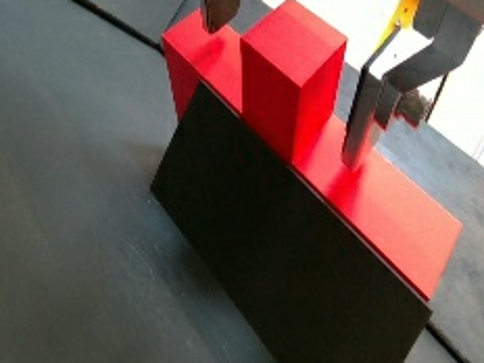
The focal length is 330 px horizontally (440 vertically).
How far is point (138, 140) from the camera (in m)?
0.199
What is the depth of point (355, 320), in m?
0.116
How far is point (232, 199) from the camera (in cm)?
14.2
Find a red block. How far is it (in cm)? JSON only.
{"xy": [293, 59], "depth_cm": 11.9}
